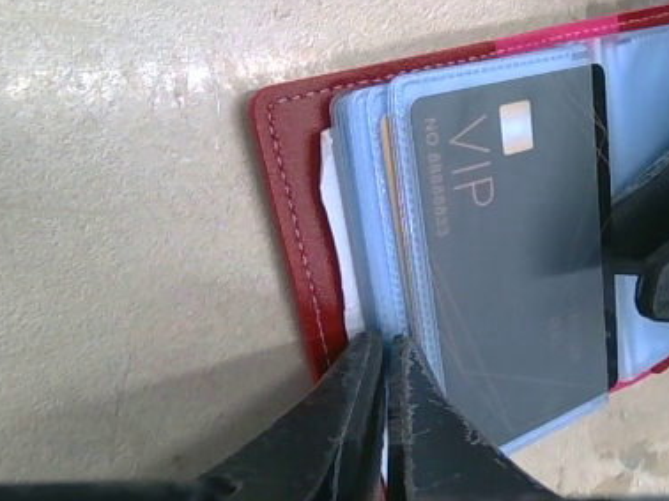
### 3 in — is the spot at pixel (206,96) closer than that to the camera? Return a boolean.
false

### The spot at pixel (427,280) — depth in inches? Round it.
Maybe 6 in.

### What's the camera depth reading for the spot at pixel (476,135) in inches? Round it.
Looks like 6 in.

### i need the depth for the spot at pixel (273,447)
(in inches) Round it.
The camera is 4 in from the spot at pixel (273,447).

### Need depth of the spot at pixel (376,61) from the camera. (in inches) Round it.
Around 6 in.

